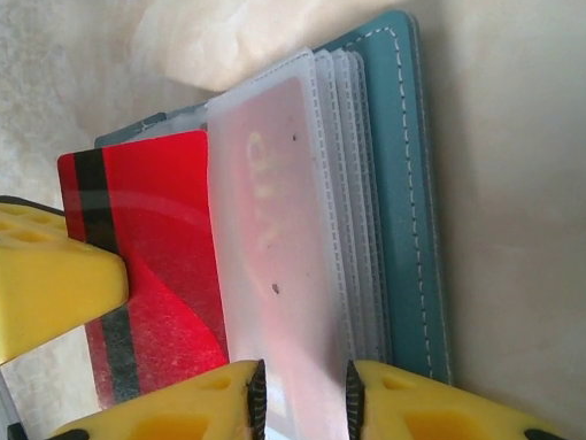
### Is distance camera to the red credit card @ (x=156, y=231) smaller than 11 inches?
Yes.

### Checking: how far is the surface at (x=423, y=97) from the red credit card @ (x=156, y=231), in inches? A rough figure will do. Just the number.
3

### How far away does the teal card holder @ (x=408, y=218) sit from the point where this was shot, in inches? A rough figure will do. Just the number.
4

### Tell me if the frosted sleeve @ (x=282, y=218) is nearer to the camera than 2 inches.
No.

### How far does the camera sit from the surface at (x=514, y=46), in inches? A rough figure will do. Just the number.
3

